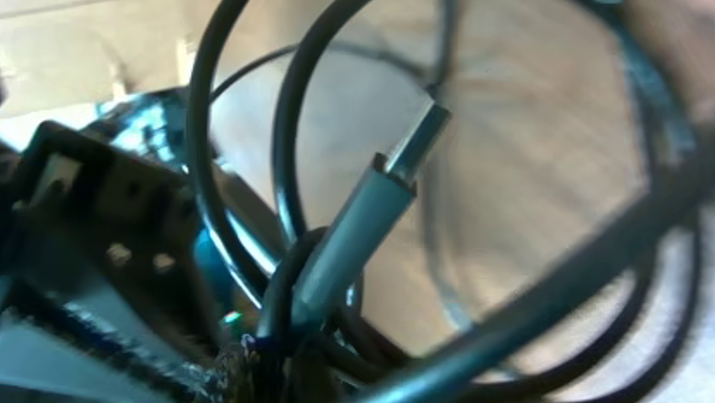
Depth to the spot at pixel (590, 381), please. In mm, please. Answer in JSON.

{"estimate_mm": 211}

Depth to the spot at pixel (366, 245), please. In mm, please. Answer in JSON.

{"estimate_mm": 91}

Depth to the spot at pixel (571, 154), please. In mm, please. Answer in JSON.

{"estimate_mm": 188}

